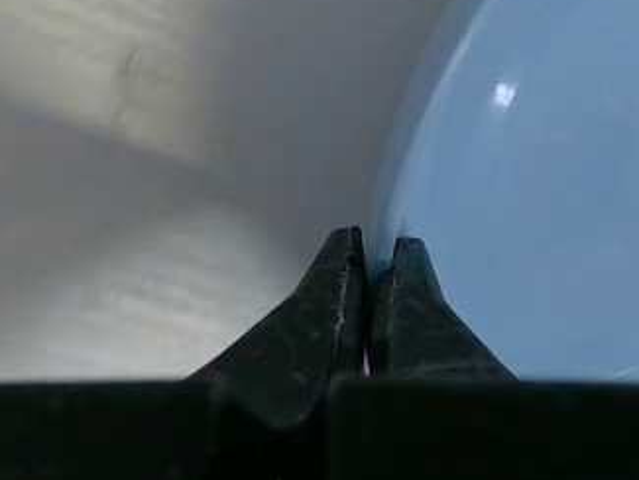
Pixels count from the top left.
[INFO] estimated 3D distance, the spot at (624, 61) to the spot at (61, 130): 115 mm
[INFO] more remote of the spot at (34, 18) and the spot at (291, 77): the spot at (291, 77)
[INFO] greater camera distance (the spot at (423, 370), the spot at (128, 335)): the spot at (128, 335)
[INFO] camera range to the spot at (24, 250): 154 mm
[INFO] the spot at (34, 18) to the spot at (423, 370) dist: 99 mm
[INFO] true distance the spot at (128, 335) to the spot at (24, 250): 29 mm
